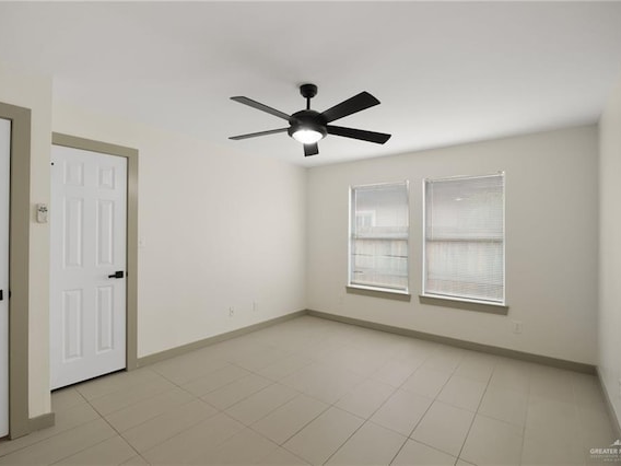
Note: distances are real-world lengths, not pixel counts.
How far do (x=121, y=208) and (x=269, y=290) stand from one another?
243 cm

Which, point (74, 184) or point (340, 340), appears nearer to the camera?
point (74, 184)

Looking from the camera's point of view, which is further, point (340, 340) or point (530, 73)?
point (340, 340)

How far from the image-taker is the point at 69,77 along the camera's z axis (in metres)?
2.37

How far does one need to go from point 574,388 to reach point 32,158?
16.2ft

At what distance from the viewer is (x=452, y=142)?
404cm

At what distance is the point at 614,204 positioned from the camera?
2509 mm

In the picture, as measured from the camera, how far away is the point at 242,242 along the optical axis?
4.51 meters

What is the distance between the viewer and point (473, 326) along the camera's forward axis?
3.99 metres

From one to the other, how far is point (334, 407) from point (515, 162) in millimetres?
3319

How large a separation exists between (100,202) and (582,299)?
4.99 metres

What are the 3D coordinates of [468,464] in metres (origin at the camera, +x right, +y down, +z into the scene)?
(0.98, 1.43, 2.01)

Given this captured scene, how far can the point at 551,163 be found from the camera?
140 inches

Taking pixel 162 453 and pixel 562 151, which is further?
pixel 562 151

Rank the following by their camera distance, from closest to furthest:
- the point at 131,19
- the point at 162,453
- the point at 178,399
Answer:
the point at 131,19 < the point at 162,453 < the point at 178,399

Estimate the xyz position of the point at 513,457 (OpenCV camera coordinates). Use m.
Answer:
(1.29, 1.44, 2.08)

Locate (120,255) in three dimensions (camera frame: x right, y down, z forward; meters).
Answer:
(-1.95, 0.23, 3.23)

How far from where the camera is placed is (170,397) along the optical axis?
2.75 meters

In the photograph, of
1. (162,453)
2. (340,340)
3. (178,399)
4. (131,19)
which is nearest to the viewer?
(131,19)

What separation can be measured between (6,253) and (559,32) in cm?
375

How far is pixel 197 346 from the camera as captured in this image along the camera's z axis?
3888 millimetres

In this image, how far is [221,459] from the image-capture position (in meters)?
2.00

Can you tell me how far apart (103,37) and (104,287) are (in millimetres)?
2251
